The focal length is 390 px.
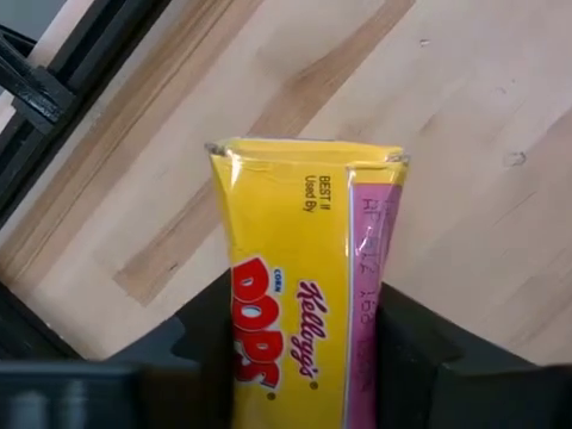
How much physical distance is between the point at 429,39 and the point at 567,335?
0.163 m

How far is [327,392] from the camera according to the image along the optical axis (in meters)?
0.074

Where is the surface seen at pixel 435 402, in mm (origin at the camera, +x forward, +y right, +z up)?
(61, 23, -30)

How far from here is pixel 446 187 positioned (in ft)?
0.648

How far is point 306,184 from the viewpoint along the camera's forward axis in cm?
7.3

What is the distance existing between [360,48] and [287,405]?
17.3 cm

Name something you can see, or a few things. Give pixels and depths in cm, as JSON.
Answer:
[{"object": "yellow cereal box", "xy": [299, 249], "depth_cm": 7.3}]

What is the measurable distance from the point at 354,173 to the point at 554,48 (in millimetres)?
175

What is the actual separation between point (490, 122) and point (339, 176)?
154 mm

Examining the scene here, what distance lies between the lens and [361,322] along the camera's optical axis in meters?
0.075

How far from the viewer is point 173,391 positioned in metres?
0.044

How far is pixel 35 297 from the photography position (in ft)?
0.723

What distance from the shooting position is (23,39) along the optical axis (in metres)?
0.192

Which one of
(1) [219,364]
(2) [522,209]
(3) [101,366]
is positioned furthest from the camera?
(2) [522,209]

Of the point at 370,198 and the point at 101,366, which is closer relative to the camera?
the point at 101,366

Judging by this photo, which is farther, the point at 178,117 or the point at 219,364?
the point at 178,117

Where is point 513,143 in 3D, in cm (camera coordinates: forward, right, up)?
(19.3, 11.0, 3.4)

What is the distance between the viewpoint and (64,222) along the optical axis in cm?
21.4
